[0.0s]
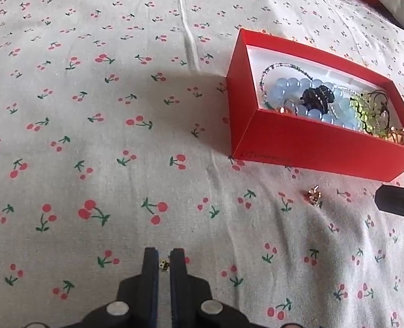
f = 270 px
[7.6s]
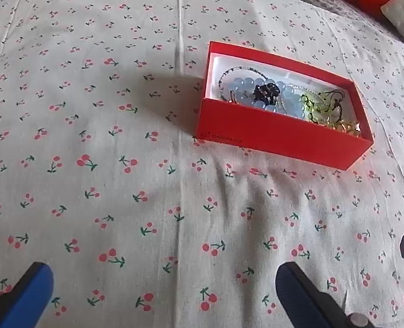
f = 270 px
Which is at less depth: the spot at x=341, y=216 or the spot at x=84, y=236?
the spot at x=84, y=236
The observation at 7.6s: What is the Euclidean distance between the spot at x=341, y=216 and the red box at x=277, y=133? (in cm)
~10.1 centimeters
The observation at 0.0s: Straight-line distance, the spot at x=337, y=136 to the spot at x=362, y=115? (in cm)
~5.7 centimeters
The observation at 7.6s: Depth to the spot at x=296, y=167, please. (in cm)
~26.2 centimeters
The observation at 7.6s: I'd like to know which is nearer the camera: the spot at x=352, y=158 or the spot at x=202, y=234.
the spot at x=202, y=234
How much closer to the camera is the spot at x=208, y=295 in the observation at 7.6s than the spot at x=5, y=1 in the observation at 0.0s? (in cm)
7.1 centimeters
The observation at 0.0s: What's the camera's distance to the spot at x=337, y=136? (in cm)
~16.9 centimeters
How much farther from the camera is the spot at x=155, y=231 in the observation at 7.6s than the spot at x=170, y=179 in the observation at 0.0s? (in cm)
2.6 centimeters
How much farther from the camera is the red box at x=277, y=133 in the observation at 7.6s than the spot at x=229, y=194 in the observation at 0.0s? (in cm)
6.8 centimeters
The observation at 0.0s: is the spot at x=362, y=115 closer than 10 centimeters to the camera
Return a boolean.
false
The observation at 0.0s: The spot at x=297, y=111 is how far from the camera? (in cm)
~18.1 centimeters
